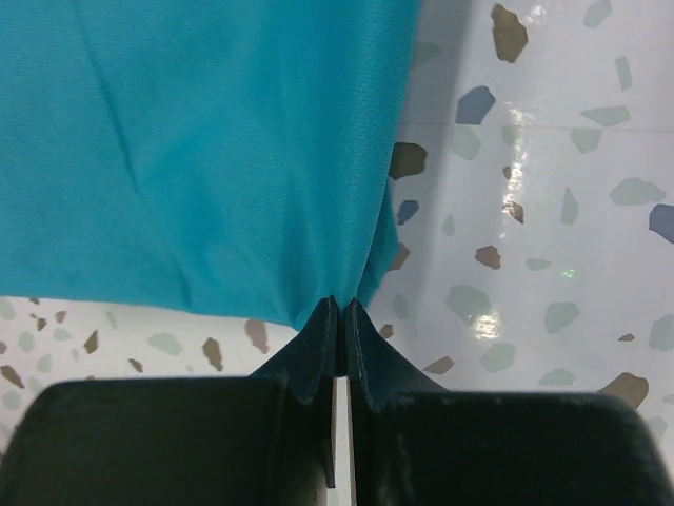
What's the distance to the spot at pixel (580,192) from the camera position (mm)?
152 mm.
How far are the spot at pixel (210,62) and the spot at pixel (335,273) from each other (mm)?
101 mm.
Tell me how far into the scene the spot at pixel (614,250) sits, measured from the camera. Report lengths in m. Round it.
0.15 m.
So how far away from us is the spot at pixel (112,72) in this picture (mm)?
177 mm.
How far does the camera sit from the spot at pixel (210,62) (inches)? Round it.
7 in.
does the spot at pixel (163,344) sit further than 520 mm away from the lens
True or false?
False.
